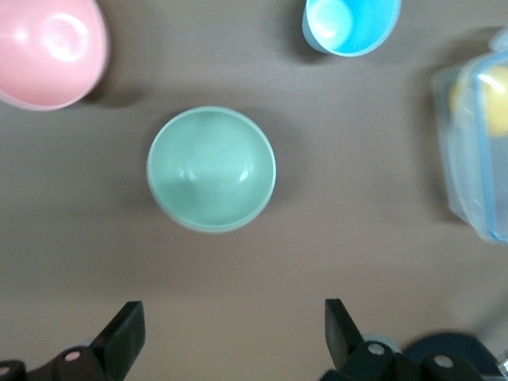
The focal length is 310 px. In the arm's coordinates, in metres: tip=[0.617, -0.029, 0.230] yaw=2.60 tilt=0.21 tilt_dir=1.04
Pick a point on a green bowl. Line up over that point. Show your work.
Green bowl: at (210, 167)
Going straight down, the gripper lands at: (244, 184)
Gap right in the image ≈ -0.040 m
Gap up in the image ≈ 0.019 m
Image right, in the arm's axes = (cos(yaw), sin(yaw)) = (cos(2.60), sin(2.60)) = (-0.857, 0.516)
Image up, in the arm's axes = (-sin(yaw), cos(yaw)) = (-0.516, -0.857)
Move = gap right × image right + gap up × image up = -0.040 × (-0.857, 0.516) + 0.019 × (-0.516, -0.857) = (0.024, -0.037) m
New position = tip + move = (0.617, -0.029) + (0.024, -0.037) = (0.641, -0.066) m
Distance to move = √(0.024² + (-0.037)²) = 0.044 m
Lined up before the move (within 0.02 m)? 0.044 ≥ 0.02, so no
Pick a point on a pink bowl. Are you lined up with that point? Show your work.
Pink bowl: at (53, 40)
Going straight down, the gripper lands at: (244, 184)
Gap right in the image ≈ -0.196 m
Gap up in the image ≈ 0.159 m
Image right, in the arm's axes = (cos(yaw), sin(yaw)) = (cos(2.60), sin(2.60)) = (-0.857, 0.516)
Image up, in the arm's axes = (-sin(yaw), cos(yaw)) = (-0.516, -0.857)
Move = gap right × image right + gap up × image up = -0.196 × (-0.857, 0.516) + 0.159 × (-0.516, -0.857) = (0.086, -0.237) m
New position = tip + move = (0.617, -0.029) + (0.086, -0.237) = (0.703, -0.266) m
Distance to move = √(0.086² + (-0.237)²) = 0.252 m
Lined up (within 0.02 m)? 0.252 ≥ 0.02, so no
